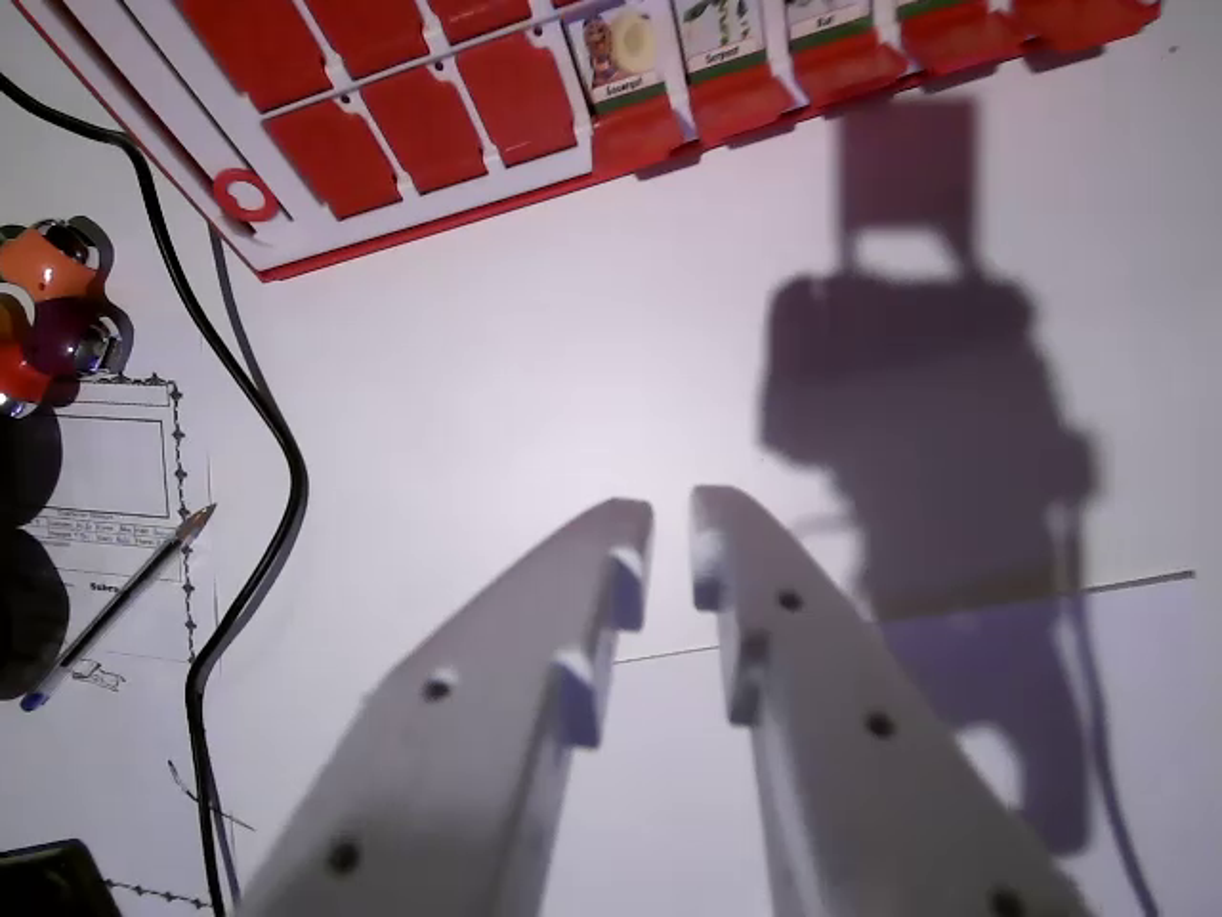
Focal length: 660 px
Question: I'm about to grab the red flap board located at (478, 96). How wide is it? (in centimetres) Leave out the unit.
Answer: 2.7

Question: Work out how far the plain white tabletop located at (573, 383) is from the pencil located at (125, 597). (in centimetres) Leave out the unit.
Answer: 21.7

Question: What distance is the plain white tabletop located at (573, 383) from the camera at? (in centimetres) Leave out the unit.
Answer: 24.3

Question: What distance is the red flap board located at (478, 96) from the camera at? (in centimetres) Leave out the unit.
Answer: 20.1

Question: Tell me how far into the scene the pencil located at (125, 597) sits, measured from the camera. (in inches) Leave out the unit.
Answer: 11.1

